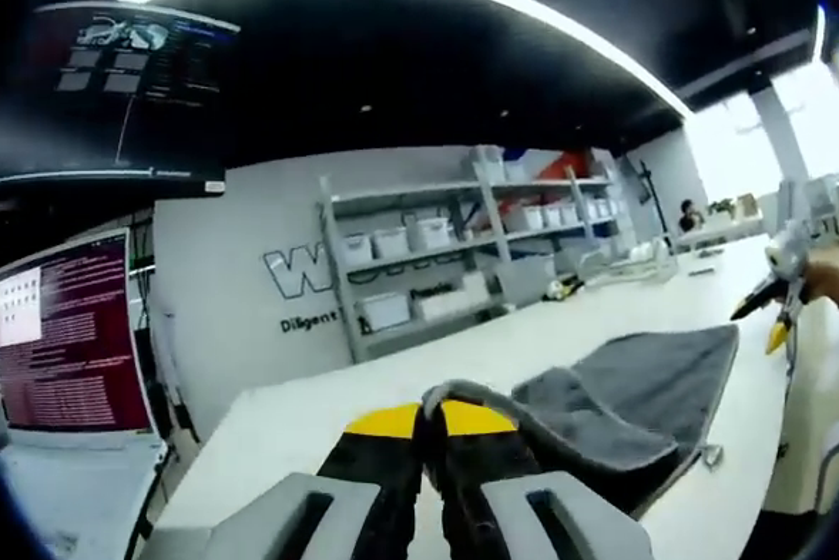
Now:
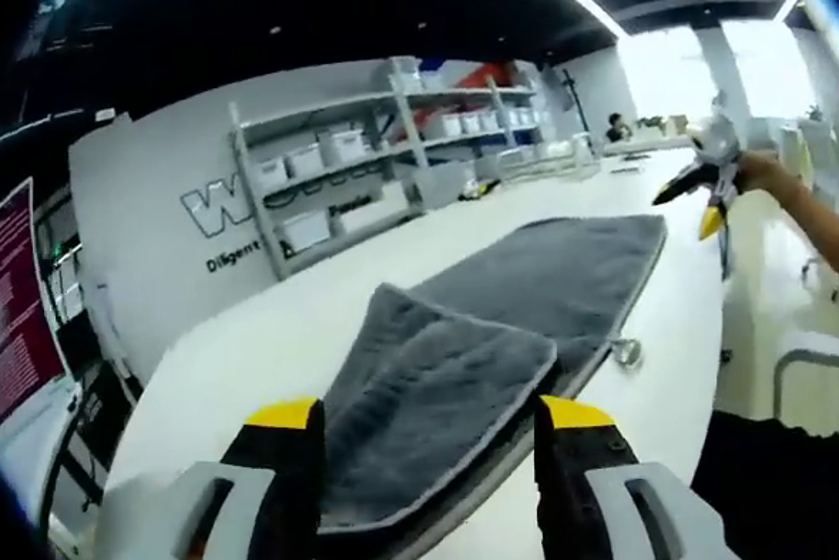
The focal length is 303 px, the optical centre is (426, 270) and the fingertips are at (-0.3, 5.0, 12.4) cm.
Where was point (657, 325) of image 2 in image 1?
[733, 430]
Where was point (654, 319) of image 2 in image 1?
[731, 426]
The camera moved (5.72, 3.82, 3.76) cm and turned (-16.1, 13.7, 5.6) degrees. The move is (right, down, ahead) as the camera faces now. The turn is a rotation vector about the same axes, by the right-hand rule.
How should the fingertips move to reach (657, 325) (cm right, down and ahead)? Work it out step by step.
Same point in image 1: (733, 430)
Lens distortion: too large to triangulate
Estimated depth ≈ 20.9 cm
Right of the camera ≈ 20.6 cm
Down from the camera ≈ 4.9 cm
Offset = (right, down, depth) - fingertips = (20.6, 4.9, 20.9) - (-0.3, 5.0, 12.4) = (20.9, -0.1, 8.5) cm
Is that point where the fingertips would close? no
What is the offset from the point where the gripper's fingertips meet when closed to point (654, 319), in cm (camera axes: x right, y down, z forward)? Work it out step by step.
Same point in image 1: (731, 426)
Lens distortion: too large to triangulate
Estimated depth ≈ 21.7 cm
Right of the camera ≈ 20.9 cm
Down from the camera ≈ 4.6 cm
Offset = (right, down, depth) - fingertips = (20.9, 4.6, 21.7) - (-0.3, 5.0, 12.4) = (21.2, -0.4, 9.3) cm
Is that point where the fingertips would close? no
